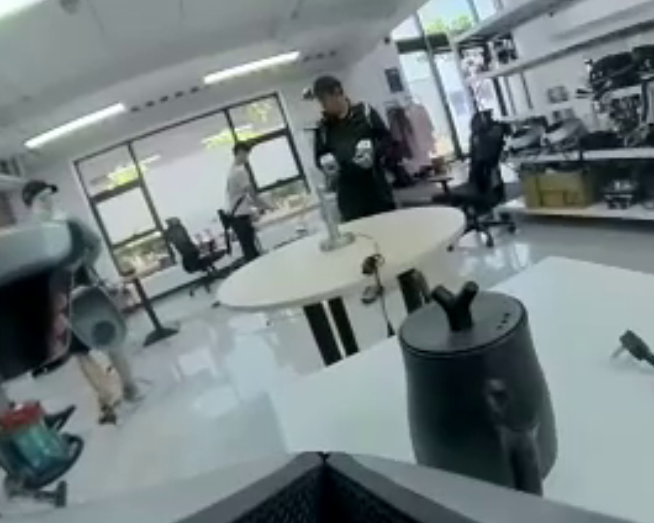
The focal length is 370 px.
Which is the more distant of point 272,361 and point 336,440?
point 272,361
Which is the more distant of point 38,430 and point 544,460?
point 38,430
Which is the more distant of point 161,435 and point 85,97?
point 85,97
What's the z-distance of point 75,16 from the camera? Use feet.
7.3
